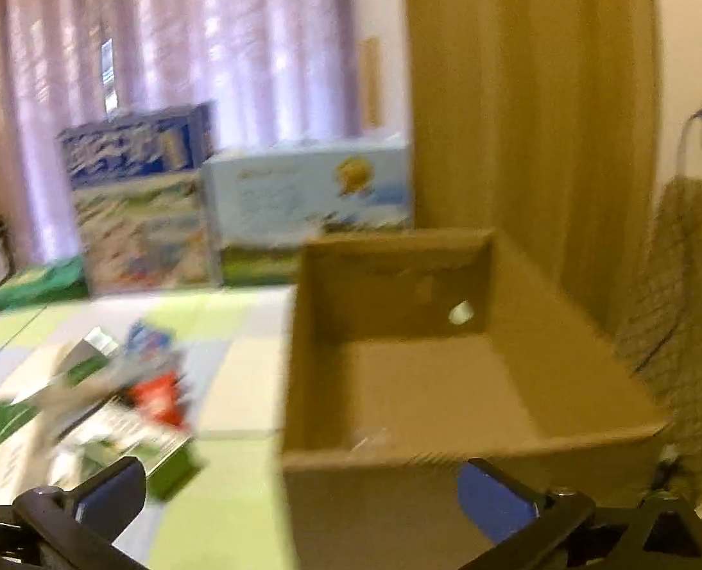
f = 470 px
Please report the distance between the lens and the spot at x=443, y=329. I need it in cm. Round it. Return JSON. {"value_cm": 55}
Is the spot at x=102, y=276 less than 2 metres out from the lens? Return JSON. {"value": true}
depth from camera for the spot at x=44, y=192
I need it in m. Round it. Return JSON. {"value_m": 1.50}
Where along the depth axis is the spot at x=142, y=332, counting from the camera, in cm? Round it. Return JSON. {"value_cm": 50}
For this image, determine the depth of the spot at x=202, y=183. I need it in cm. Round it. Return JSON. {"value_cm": 64}
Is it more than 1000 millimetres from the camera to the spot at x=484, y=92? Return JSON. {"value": false}
